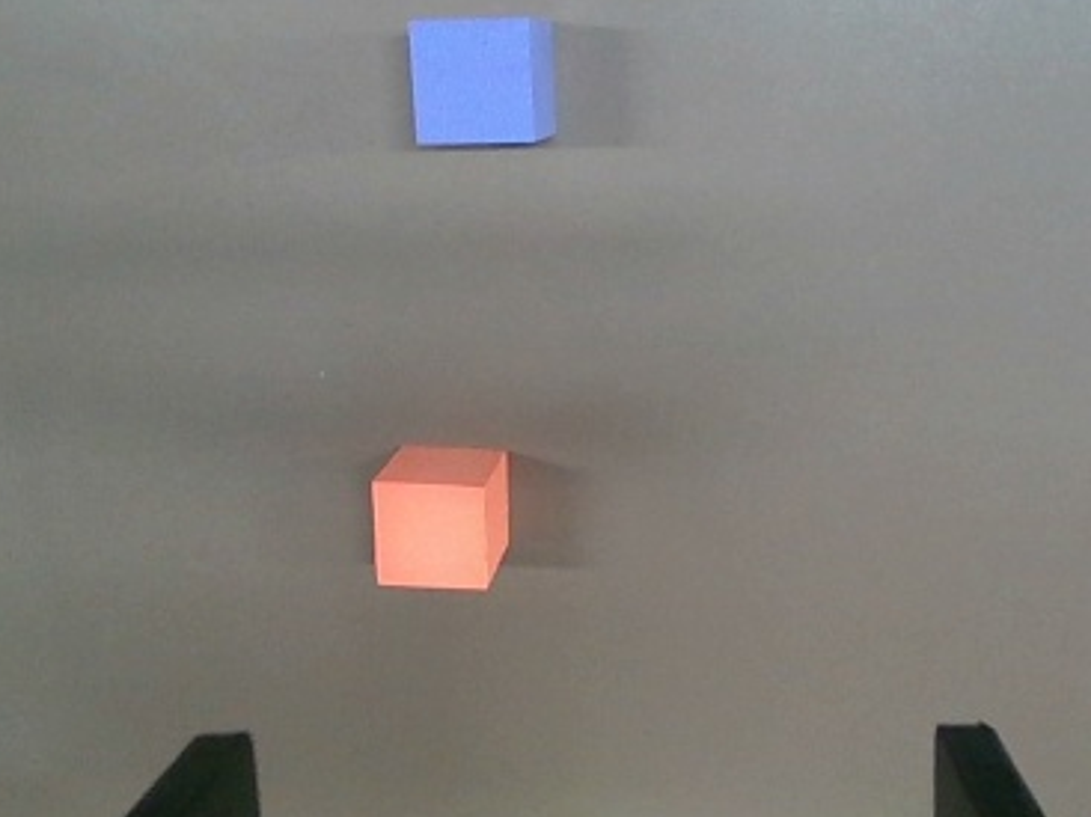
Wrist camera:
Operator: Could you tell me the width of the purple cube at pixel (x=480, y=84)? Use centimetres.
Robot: 7.2 centimetres wide.
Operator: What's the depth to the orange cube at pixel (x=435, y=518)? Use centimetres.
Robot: Close to 61.6 centimetres.
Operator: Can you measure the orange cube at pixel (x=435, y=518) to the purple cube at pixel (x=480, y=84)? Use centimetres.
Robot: ~23.0 centimetres
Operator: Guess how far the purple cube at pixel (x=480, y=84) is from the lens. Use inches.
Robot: It's roughly 22.0 inches from the lens.
